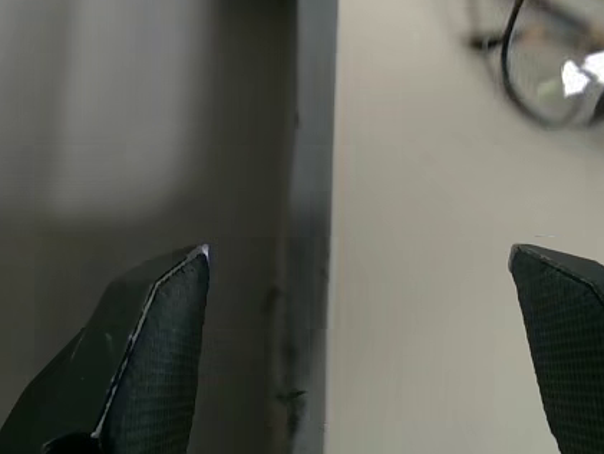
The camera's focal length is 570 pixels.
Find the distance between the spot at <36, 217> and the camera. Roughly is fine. 125 millimeters.
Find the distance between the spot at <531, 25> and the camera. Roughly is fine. 207 millimeters.
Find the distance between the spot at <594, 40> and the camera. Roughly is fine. 219 millimeters.
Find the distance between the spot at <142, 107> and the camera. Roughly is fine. 140 millimeters.
